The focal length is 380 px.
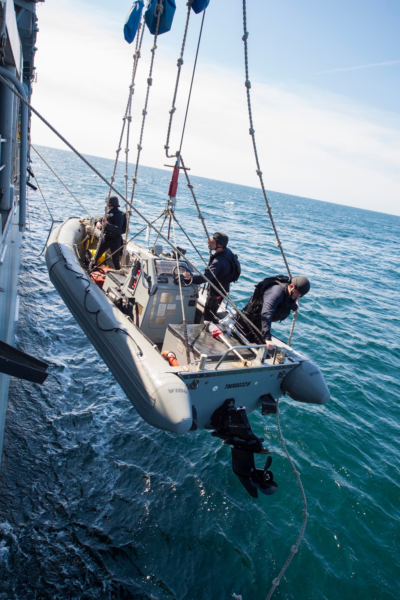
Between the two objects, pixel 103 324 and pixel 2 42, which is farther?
pixel 103 324

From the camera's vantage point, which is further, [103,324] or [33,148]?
[33,148]

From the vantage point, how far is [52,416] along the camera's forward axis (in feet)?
21.3

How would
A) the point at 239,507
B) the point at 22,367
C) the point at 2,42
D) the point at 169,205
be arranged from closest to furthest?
the point at 22,367
the point at 2,42
the point at 239,507
the point at 169,205

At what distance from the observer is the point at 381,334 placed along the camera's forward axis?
521 inches

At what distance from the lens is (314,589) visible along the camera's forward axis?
4.67 meters

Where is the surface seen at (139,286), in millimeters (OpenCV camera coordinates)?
(-1037, -229, 6500)

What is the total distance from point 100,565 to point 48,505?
1.06 metres

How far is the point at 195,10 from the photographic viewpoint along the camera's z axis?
571cm

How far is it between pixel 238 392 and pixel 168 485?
1.77 m

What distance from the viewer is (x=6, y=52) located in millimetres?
4840

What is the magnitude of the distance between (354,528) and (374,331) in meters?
9.04

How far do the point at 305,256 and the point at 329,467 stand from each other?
19416 mm

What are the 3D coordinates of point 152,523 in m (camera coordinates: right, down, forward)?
(-0.63, 2.98, 5.04)

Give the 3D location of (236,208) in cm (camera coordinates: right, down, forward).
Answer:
(478, -1194, 4959)

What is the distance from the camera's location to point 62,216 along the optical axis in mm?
21688

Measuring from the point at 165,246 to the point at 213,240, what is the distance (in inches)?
456

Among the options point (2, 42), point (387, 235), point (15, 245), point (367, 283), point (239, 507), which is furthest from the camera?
point (387, 235)

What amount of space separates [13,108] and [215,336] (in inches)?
164

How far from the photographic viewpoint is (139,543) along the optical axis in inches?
188

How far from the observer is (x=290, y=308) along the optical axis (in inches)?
227

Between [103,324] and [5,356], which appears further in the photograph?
[103,324]

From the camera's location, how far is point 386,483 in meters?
6.49
